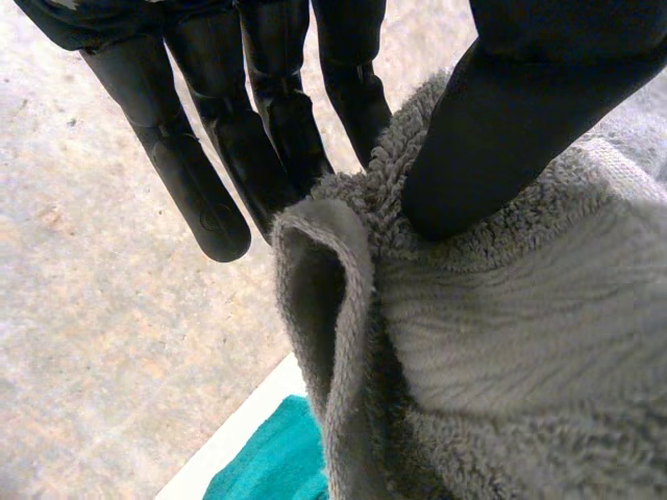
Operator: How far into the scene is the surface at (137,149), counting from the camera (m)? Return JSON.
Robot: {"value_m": 0.615}
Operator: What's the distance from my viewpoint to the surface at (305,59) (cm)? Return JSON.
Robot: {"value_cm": 70.8}
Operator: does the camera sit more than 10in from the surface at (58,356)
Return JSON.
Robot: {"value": true}
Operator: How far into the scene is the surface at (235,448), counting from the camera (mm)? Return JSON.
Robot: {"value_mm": 592}
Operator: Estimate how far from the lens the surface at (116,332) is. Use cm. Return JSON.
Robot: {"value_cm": 61.4}
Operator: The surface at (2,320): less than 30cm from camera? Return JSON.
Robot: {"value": false}
